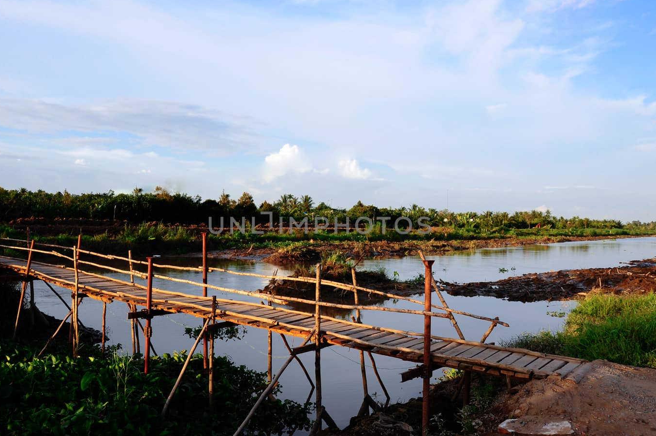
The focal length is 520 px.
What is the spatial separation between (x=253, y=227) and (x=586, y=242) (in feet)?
101

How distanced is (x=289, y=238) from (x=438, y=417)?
26.8m

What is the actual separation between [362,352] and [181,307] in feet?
8.77

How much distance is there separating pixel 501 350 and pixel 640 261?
1031 inches

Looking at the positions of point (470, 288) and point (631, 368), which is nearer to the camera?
point (631, 368)

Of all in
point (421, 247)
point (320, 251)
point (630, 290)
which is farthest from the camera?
point (421, 247)

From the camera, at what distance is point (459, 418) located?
19.8 ft

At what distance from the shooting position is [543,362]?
5769mm

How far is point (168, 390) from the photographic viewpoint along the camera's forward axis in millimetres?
6835

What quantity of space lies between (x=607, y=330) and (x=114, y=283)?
849 centimetres

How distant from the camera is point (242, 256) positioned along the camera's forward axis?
25.9m

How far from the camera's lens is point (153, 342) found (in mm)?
10455

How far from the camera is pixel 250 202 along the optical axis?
40.3 meters

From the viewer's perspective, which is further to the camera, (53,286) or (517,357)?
(53,286)

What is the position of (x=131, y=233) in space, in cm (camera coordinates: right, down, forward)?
(-972, 79, 2547)

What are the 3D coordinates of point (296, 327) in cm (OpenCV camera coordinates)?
(-40, 139, 650)

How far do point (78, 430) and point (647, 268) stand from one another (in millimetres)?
22411

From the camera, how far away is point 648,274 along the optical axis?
1815 cm

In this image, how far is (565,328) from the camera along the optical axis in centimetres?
1034

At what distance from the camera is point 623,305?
1036 centimetres

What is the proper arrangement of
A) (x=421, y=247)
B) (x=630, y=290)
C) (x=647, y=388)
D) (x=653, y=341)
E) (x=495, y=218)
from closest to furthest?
1. (x=647, y=388)
2. (x=653, y=341)
3. (x=630, y=290)
4. (x=421, y=247)
5. (x=495, y=218)

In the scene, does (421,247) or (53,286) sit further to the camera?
(421,247)

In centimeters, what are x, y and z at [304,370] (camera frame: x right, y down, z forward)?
(-37, 240, 809)
